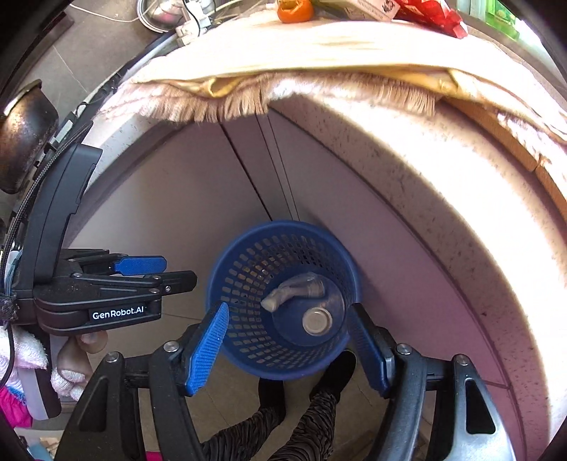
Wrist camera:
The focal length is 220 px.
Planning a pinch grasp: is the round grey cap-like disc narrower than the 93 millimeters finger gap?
Yes

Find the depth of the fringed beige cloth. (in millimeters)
~138 millimeters

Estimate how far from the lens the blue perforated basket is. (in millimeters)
~445 millimeters

